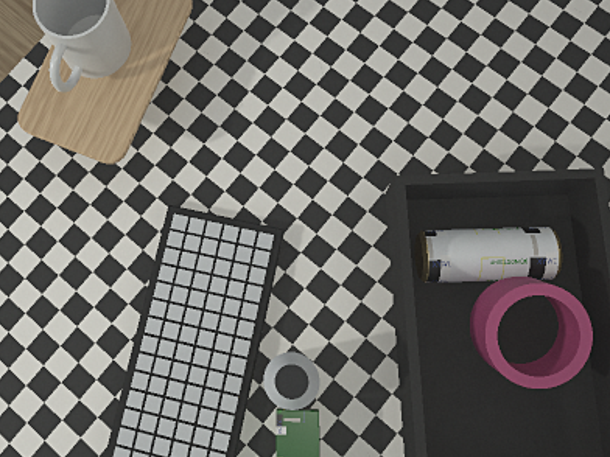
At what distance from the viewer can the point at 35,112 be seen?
758 mm

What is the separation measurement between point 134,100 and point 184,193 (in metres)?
0.119

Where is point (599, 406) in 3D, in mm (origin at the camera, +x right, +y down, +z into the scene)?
(285, 172, 775)

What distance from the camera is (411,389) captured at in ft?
2.328

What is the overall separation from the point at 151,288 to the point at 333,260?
19.8 cm

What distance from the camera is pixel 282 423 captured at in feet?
2.423

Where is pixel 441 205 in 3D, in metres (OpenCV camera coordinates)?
(0.144, -0.026, 0.815)

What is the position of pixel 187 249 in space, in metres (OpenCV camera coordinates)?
(-0.127, 0.022, 0.786)

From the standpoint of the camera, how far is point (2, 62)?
5.108 feet

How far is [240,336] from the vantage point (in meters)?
0.774

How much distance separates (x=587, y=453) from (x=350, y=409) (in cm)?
23.0

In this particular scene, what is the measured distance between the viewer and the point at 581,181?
76.0 cm

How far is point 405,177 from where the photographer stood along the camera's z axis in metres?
0.746

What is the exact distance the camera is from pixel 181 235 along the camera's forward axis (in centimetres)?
78.8

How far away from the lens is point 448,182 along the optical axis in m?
0.746
